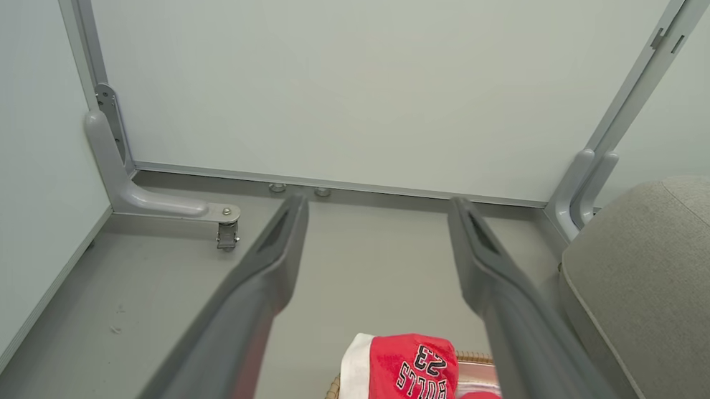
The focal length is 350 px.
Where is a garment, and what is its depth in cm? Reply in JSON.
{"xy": [400, 369], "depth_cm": 40.4}
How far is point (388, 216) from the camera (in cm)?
88.9
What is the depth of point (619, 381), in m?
0.503
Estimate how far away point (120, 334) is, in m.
0.542
